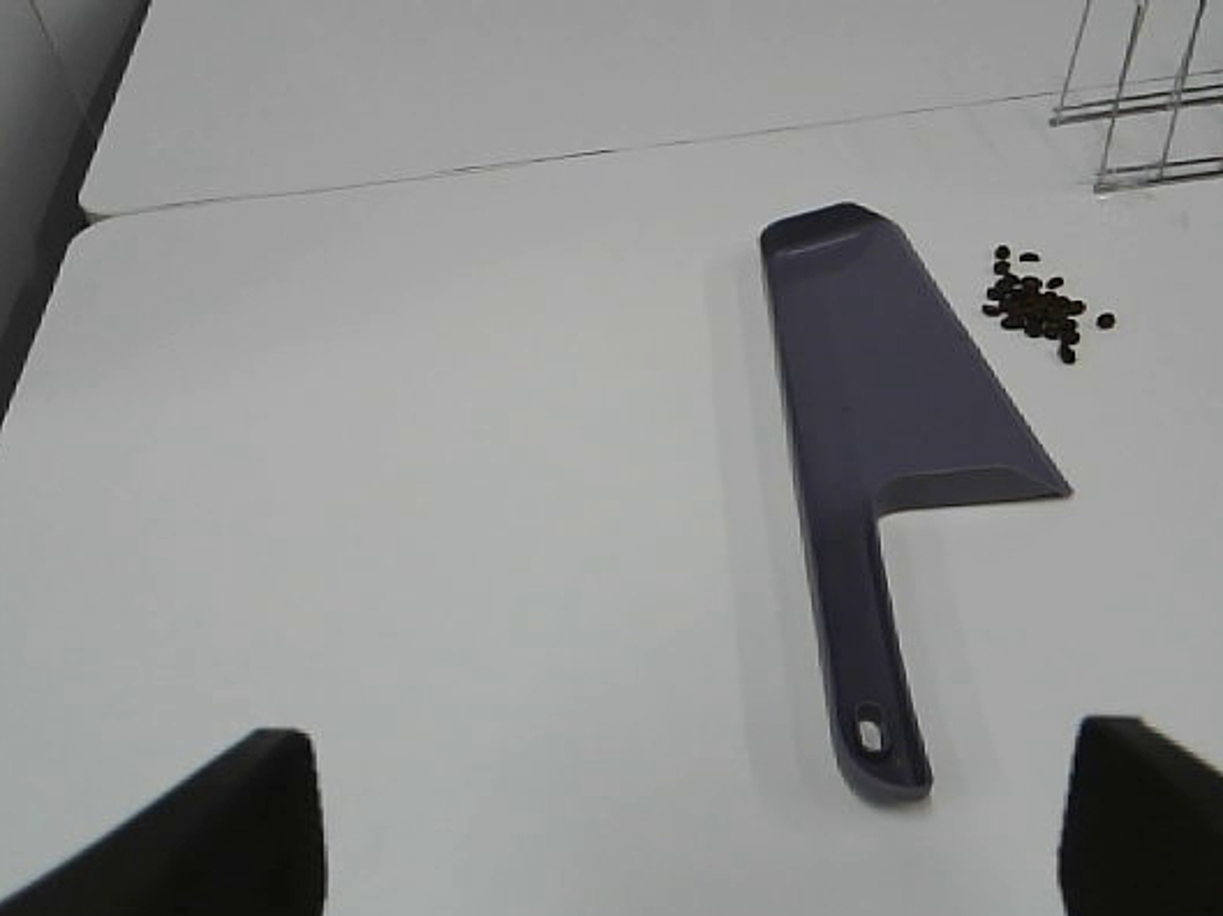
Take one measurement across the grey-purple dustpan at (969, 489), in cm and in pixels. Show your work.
Actual size ≈ 11.3 cm
Endpoints: (800, 514), (1061, 476)
Size in the image = √((1061 - 800)² + (514 - 476)²) = 264 px
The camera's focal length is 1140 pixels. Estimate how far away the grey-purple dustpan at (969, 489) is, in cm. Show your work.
Depth = focal length · actual size / size in the image = 1140 · 11.3 / 264 = 48.8 cm
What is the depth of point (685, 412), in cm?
52.8
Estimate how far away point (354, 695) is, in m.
0.435
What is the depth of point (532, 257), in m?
0.615
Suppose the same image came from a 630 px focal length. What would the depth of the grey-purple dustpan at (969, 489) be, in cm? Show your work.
Depth = focal length · actual size / size in the image = 630 · 11.3 / 264 = 27.0 cm
